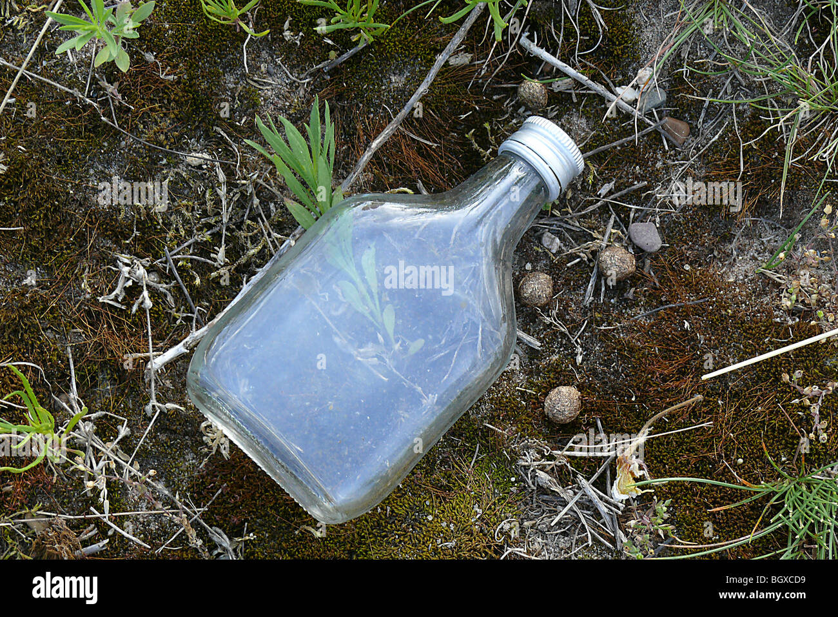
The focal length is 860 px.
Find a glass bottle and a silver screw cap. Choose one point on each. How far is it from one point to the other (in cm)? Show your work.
Glass bottle: pixel (379, 328), depth ≈ 30.2 cm
Silver screw cap: pixel (546, 153), depth ≈ 29.4 cm
Gap across the image ≈ 8.3 cm
Depth gap = 30.2 - 29.4 = 0.8 cm
Distance = sqrt(gap across the image^2 + depth gap^2) = sqrt(8.3^2 + 0.8^2) = 8.3 cm
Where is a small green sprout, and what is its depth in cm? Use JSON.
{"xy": [304, 164], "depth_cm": 30.9}
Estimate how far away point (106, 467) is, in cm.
35.1
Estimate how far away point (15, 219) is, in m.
0.349
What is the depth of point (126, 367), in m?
0.351
